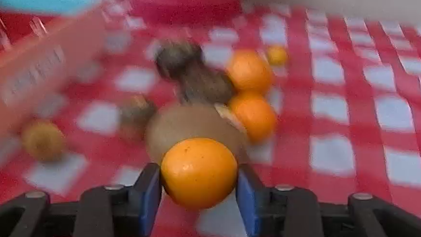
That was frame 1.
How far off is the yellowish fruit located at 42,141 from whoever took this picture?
20.8 cm
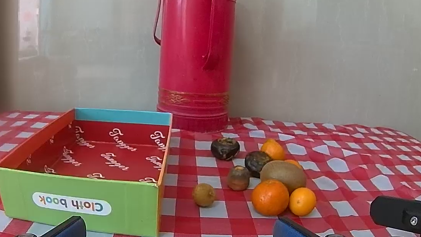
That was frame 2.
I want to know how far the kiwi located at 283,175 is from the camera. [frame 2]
31.3 cm
